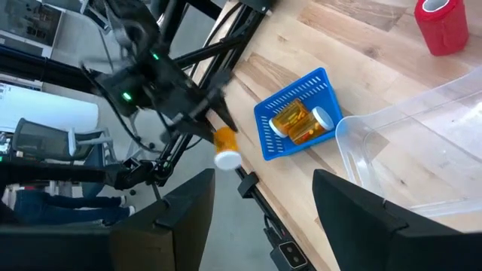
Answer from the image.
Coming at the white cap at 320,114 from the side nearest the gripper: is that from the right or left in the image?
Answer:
Left.
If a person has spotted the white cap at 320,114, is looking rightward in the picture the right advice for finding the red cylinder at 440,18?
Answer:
Yes.
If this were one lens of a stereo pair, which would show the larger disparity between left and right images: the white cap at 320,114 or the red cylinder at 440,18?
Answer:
The red cylinder.
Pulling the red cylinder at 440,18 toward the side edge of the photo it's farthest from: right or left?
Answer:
Left.
